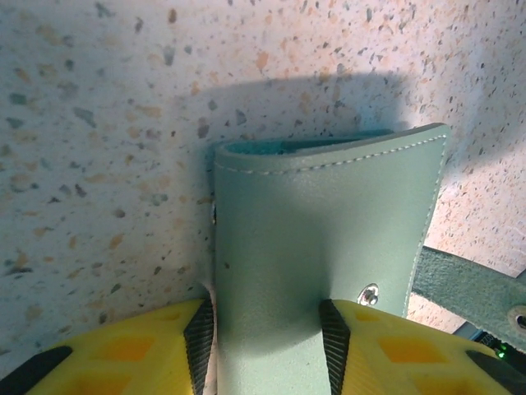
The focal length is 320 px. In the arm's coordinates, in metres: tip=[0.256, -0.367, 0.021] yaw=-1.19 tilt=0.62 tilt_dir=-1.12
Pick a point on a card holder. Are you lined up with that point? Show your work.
Card holder: at (320, 223)
Spot straight below the gripper: (267, 314)
Error right in the picture ≈ 0.011 m
Error up in the picture ≈ 0.030 m
Picture right, in the arm's axes = (cos(yaw), sin(yaw)) = (cos(-1.19), sin(-1.19)) = (0.372, -0.928)
Picture up, in the arm's axes = (-sin(yaw), cos(yaw)) = (0.928, 0.372)
Move = error right * picture right + error up * picture up = 0.011 * (0.372, -0.928) + 0.030 * (0.928, 0.372) = (0.032, 0.001) m
Goal = tip + move = (0.256, -0.367) + (0.032, 0.001) = (0.288, -0.366) m
Distance to move = sqrt(0.032^2 + 0.001^2) = 0.032 m
Lined up (within 0.02 m)? 0.032 >= 0.02, so no
